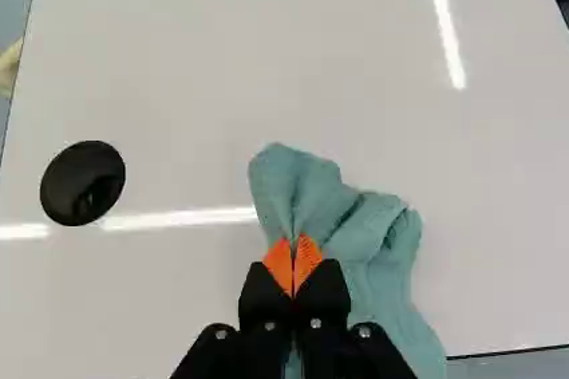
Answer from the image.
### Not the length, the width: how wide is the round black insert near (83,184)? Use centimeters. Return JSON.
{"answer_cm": 8.3}

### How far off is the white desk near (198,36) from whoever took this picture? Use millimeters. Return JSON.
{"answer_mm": 340}

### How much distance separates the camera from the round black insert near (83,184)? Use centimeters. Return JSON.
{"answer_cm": 29.3}

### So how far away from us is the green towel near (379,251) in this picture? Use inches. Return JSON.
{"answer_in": 9.2}

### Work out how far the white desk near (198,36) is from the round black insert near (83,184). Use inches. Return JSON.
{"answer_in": 7.5}

